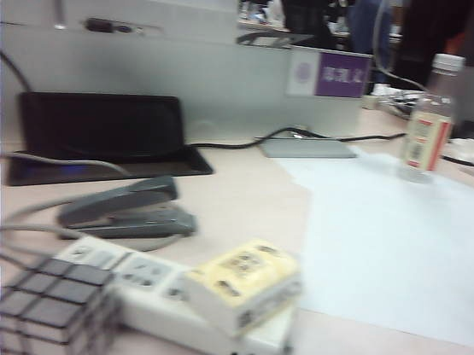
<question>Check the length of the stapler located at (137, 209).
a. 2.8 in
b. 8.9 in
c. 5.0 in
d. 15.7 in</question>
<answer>c</answer>
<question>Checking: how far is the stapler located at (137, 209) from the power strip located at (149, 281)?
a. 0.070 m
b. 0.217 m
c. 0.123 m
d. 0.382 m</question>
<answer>c</answer>
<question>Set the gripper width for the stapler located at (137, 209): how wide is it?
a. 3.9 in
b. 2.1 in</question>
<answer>b</answer>
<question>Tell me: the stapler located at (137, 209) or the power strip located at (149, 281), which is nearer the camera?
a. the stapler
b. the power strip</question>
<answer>b</answer>
